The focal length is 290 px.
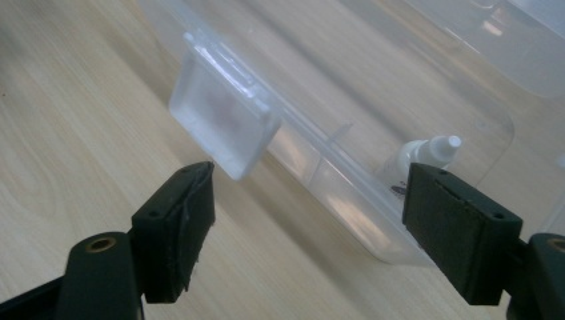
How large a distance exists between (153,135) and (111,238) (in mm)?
180

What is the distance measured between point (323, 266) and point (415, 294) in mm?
67

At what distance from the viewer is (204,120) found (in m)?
0.177

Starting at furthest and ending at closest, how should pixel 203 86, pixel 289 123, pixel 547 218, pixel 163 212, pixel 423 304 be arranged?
pixel 547 218
pixel 423 304
pixel 203 86
pixel 289 123
pixel 163 212

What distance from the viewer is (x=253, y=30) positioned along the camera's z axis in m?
0.264

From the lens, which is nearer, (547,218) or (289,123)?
(289,123)

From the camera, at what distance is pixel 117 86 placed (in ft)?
0.795

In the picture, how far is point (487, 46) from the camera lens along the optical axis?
0.885 ft

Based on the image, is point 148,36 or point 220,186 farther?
point 148,36

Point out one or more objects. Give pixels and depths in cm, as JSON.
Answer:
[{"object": "small white bottle", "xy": [432, 152], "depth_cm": 15.4}]

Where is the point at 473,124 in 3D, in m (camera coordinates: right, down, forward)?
(0.164, -0.031, 0.245)

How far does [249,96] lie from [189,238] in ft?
0.257

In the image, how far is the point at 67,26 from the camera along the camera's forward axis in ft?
0.847

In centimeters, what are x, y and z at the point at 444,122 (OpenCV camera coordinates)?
(13.9, -3.3, 24.5)

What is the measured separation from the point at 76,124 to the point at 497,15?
39.4 cm

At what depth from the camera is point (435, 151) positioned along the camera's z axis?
0.153 metres

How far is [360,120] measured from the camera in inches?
9.53

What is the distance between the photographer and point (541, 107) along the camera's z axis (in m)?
0.253
